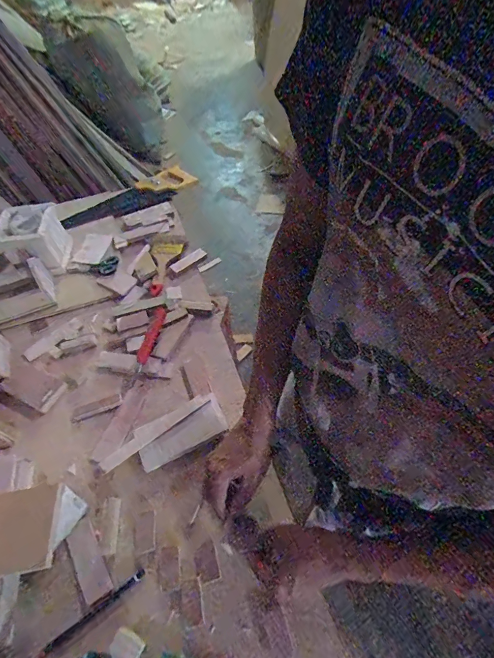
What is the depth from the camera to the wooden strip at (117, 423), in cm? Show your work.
Edge pixels: (146, 381), (98, 463)
Actual size parallel to the image plane ≈ 15.4 cm
Size in the image = √((146 − 98)² + (463 − 381)²) = 95 px
Focal length ≈ 360 px
Distance from the camera = focal length × actual size ÷ size in the image = 360 × 15.4 ÷ 95 = 58.4 cm
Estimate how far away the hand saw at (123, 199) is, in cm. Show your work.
Edge pixels: (68, 229), (188, 173)
Actual size parallel to the image plane ≈ 33.5 cm
Size in the image = √((188 − 68)² + (229 − 173)²) = 132 px
Distance from the camera = focal length × actual size ÷ size in the image = 360 × 33.5 ÷ 132 = 91.4 cm
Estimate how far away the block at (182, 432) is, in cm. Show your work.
Edge pixels: (145, 471), (221, 410)
Actual size parallel to the image plane ≈ 15.1 cm
Size in the image = √((221 − 145)² + (471 − 410)²) = 97 px
Distance from the camera = focal length × actual size ÷ size in the image = 360 × 15.1 ÷ 97 = 56.0 cm
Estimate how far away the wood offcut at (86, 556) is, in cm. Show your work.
Edge pixels: (75, 526), (100, 599)
Actual size parallel to the image plane ≈ 10.1 cm
Size in the image = √((100 − 75)² + (599 − 526)²) = 77 px
Distance from the camera = focal length × actual size ÷ size in the image = 360 × 10.1 ÷ 77 = 47.2 cm
